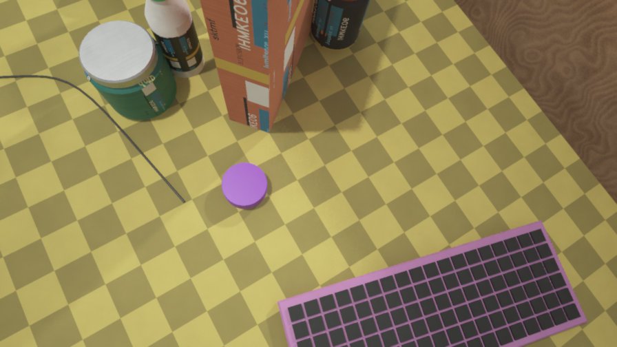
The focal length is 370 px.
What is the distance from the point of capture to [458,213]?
496 millimetres

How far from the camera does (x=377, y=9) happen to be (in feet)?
1.910

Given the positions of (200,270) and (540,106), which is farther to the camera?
(540,106)

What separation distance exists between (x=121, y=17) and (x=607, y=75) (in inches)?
28.53

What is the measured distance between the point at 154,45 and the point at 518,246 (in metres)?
0.503

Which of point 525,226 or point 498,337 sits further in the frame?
point 525,226

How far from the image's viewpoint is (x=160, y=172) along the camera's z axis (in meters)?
0.473

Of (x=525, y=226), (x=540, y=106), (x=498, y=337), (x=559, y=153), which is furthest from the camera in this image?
(x=540, y=106)

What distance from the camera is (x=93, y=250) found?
0.440m

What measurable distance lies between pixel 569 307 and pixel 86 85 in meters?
0.678

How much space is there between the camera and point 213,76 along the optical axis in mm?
522

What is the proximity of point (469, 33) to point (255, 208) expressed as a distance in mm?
430

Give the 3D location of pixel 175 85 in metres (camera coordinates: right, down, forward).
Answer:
(-0.177, -0.118, 0.500)

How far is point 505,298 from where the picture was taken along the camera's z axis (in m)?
0.452

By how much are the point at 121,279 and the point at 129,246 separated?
0.037 m

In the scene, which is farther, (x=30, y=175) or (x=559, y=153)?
(x=559, y=153)

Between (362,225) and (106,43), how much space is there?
14.50 inches

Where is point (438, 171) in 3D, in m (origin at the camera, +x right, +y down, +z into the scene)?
(0.179, -0.003, 0.511)

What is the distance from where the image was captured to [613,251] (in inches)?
19.71

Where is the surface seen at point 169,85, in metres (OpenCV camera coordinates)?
(-0.176, -0.111, 0.470)

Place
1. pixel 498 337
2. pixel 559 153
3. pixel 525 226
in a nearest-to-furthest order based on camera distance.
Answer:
pixel 498 337 < pixel 525 226 < pixel 559 153

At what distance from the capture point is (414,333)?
0.430 m

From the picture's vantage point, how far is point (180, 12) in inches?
16.38
